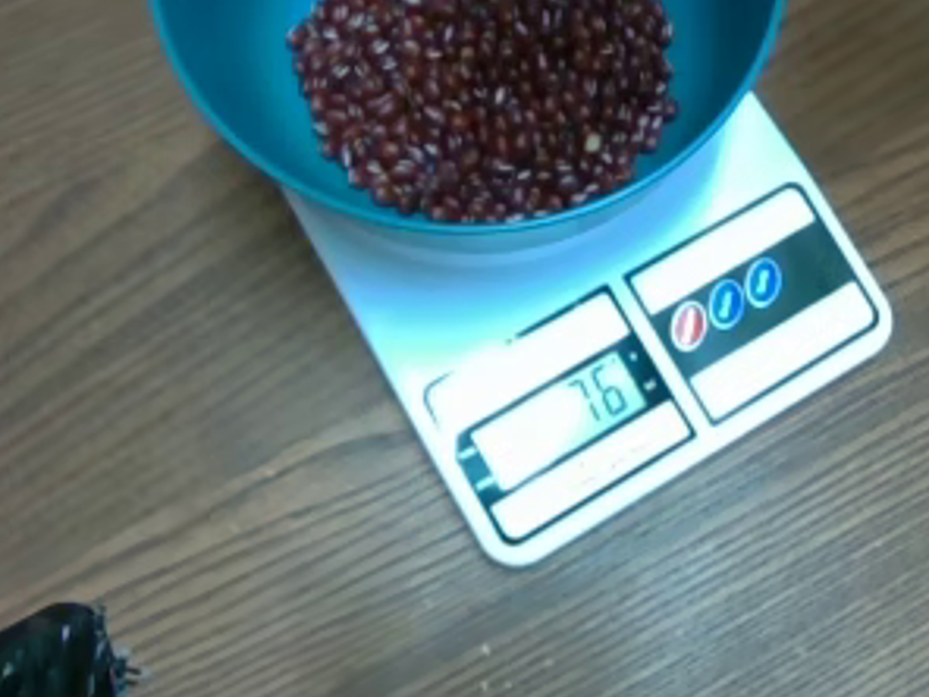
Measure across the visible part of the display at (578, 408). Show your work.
Physical size ~ 5.1 cm
Endpoints: (489, 462), (631, 377)
Size in pixels = sqrt((631 - 489)**2 + (462 - 377)**2) = 165 px
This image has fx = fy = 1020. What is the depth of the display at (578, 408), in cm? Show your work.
Distance = focal length * physical size / size in pixels = 1020 * 5.1 / 165 = 31.5 cm
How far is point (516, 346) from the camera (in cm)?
32.0
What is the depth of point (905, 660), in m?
0.319
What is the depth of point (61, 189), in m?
0.347
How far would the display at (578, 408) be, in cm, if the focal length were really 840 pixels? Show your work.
Distance = focal length * physical size / size in pixels = 840 * 5.1 / 165 = 26.0 cm
